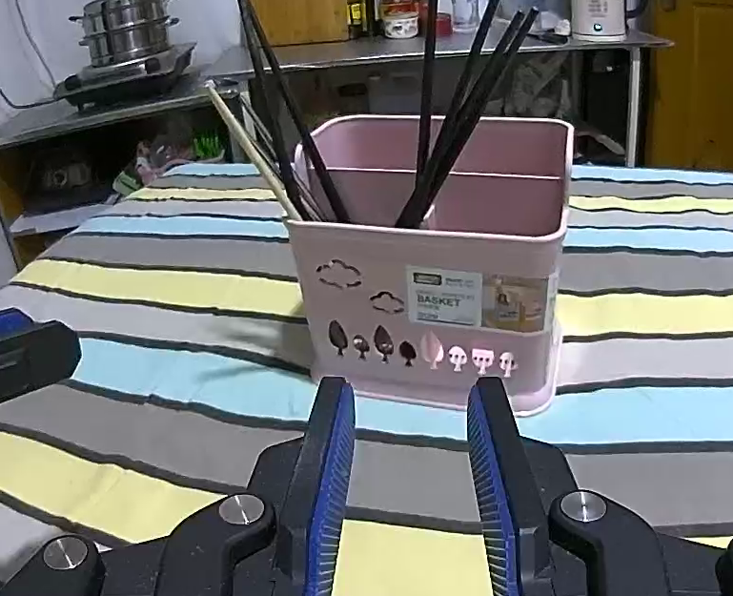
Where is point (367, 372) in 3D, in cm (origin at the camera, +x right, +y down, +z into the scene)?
(0.0, 4.4, 34.3)

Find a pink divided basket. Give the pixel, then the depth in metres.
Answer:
[430,297], 0.298 metres

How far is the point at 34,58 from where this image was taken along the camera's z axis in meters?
1.535

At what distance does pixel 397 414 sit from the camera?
327 millimetres

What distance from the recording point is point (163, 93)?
4.291 feet

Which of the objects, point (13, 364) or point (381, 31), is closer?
point (13, 364)

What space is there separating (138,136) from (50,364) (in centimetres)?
143.9

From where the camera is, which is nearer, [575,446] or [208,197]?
[575,446]

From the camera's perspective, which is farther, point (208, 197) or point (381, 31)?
point (381, 31)

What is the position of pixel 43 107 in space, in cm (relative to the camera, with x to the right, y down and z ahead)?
(-94.3, -52.5, 144.6)

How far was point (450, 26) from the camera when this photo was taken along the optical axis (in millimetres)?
1557

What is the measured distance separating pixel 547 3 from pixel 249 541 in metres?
1.687

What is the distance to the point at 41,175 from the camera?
1445 millimetres

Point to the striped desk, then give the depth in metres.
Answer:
(697, 373), 0.311 metres

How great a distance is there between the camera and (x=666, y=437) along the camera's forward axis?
278 mm

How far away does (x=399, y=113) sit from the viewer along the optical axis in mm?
1674

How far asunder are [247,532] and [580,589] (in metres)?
0.046

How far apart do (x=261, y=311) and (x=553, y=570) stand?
37.3 centimetres

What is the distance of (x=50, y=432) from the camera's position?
33.4 cm
